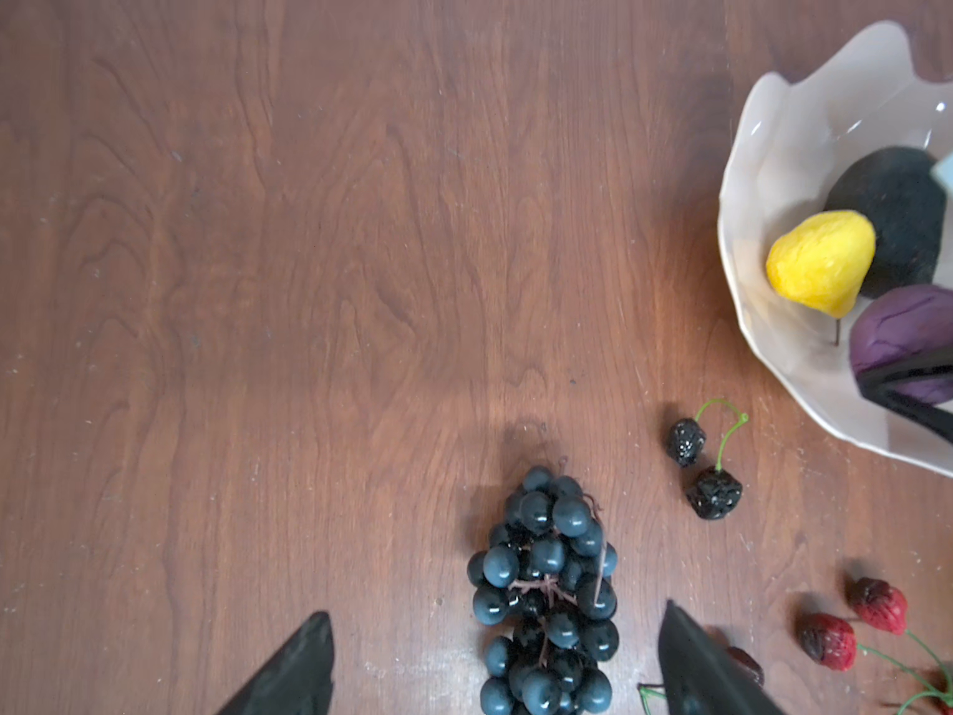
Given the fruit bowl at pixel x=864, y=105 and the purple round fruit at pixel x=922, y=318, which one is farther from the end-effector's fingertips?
The fruit bowl.
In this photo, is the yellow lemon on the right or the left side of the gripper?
Right.
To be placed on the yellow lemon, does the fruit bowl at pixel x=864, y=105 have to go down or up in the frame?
Down.
